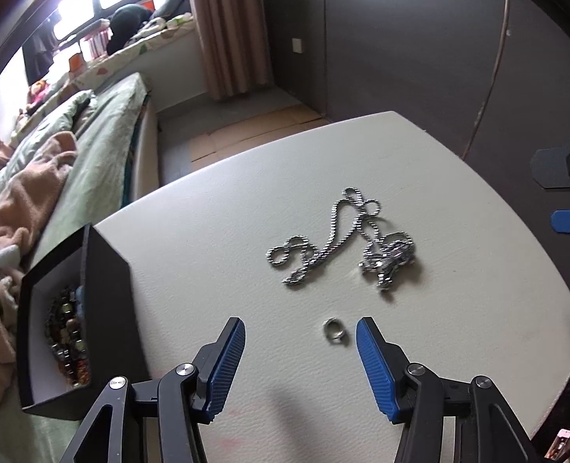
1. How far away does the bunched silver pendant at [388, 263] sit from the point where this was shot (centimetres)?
I'd estimate 14.7cm.
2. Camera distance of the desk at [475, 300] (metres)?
It's 0.126m away.
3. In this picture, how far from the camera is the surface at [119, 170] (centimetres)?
I'd say 44.8cm.
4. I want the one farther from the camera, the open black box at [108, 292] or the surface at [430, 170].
The surface at [430, 170] is the farther one.
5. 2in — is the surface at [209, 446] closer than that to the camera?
No
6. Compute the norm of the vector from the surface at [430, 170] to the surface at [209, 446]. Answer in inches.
approx 11.3in
